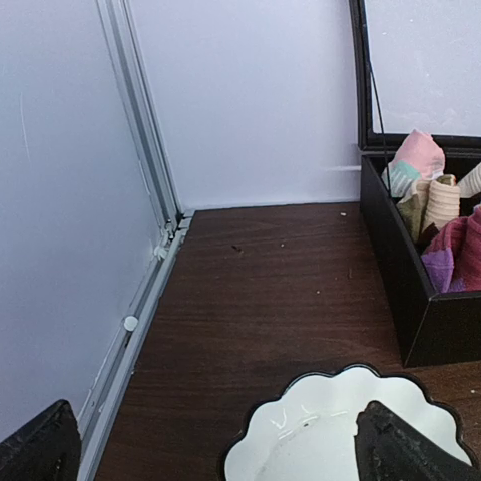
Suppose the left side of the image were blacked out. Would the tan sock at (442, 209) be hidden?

No.

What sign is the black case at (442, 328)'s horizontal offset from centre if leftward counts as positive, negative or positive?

Negative.

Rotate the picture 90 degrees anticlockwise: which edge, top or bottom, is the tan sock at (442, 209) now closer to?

Top.

